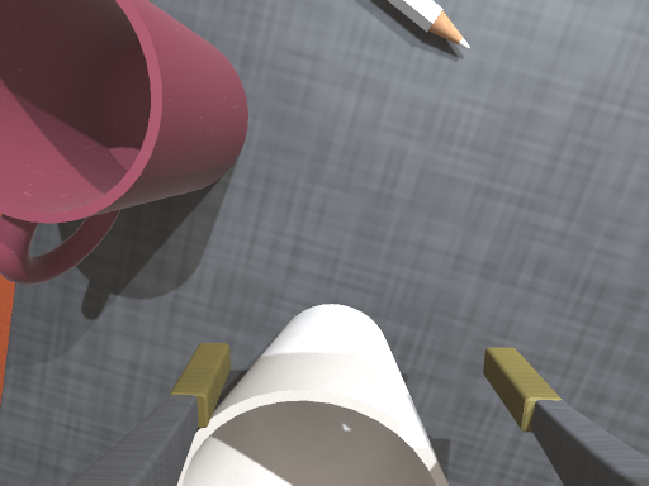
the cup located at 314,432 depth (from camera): 8 inches.
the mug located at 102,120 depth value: 8 inches.
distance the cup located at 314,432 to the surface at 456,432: 3 inches.
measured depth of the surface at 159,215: 8 inches.
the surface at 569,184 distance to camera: 7 inches.
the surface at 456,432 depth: 9 inches.
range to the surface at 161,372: 9 inches.
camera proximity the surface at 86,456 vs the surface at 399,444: The surface at 399,444.
